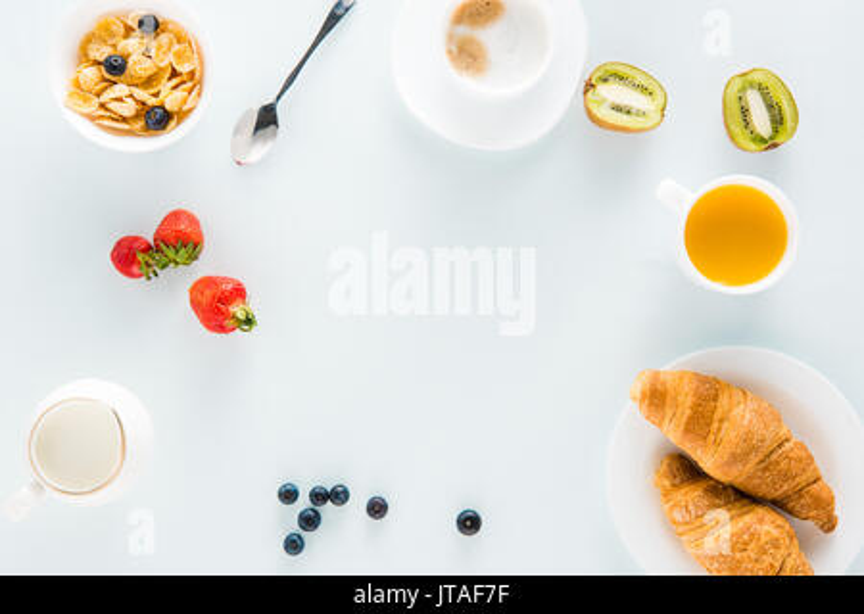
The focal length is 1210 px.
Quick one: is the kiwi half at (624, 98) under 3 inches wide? Yes
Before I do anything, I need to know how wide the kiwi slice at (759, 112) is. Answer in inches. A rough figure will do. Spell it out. Two inches
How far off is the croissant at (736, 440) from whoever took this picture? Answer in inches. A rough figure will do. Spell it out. Thirty-two inches
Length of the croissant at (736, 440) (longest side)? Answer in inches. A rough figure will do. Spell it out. Six inches
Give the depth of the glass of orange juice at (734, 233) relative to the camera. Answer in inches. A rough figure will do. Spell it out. Thirty-three inches
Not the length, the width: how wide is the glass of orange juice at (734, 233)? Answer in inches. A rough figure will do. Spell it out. Three inches
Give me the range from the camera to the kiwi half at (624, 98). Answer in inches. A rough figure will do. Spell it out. Thirty-four inches
